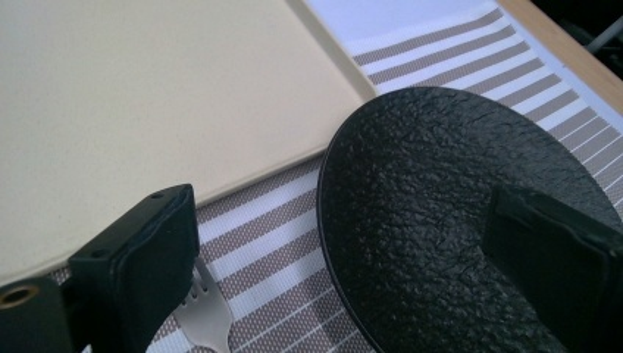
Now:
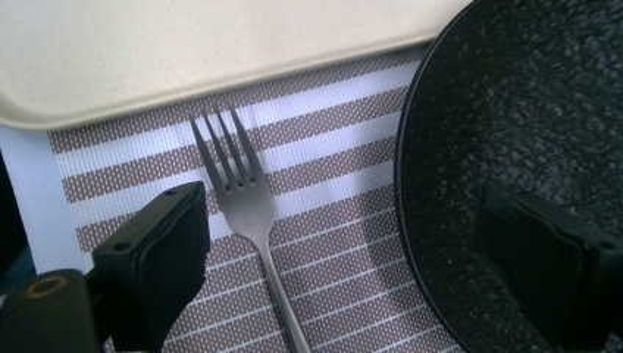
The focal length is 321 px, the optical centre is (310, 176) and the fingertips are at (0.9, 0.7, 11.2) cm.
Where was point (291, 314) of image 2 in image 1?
out of view
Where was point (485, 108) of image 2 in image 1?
[382, 187]
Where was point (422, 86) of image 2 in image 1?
[326, 180]
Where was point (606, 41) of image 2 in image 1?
[446, 127]
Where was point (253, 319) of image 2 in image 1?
out of view
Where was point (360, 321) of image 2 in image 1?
out of view
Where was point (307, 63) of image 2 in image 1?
[235, 184]
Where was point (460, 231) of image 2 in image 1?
[395, 288]
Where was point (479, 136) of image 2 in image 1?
[385, 208]
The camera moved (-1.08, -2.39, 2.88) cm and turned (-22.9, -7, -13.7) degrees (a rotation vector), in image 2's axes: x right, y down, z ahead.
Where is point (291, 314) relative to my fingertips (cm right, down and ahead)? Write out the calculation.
Match in image 1: out of view, so can't triangulate
Estimated depth ≈ 14.8 cm
Right of the camera = (x - centre x) · depth / focal length = (291 - 310) · 14.8 / 321 = -0.9 cm
Down from the camera = (y - centre y) · depth / focal length = (314 - 176) · 14.8 / 321 = 6.4 cm
From the fingertips = (right, down, depth) - fingertips = (-0.9, 6.4, 14.8) - (0.9, 0.7, 11.2) = (-1.8, 5.7, 3.6) cm
Would closing now pinch that exact spot? no
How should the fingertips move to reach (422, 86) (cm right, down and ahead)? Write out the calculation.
Match in image 1: (326, 180)
Lens distortion: small
Corrected for the turn = (326, 180) rotated by (22.9, 7, 13.7) degrees = (384, 55)
Disparity in x = 384 - 422 = -38 px
Pixels from centre = 384 - 310 = 74 px
Depth = (focal length · move right - pixels from centre · move ahead) / disparity = (321 · (-1.08) - 74 · 2.88) / (-38) = (-346.68 - 213.12) / (-38) = -559.8 / (-38) = 14.7 cm
Right of the camera = (x - centre x) · depth / focal length = (422 - 310) · 14.7 / 321 = 5.1 cm
Down from the camera = (y - centre y) · depth / focal length = (86 - 176) · 14.7 / 321 = -4.1 cm
From the fingertips = (right, down, depth) - fingertips = (5.1, -4.1, 14.7) - (0.9, 0.7, 11.2) = (4.2, -4.8, 3.5) cm
Would closing now pinch that exact spot? no
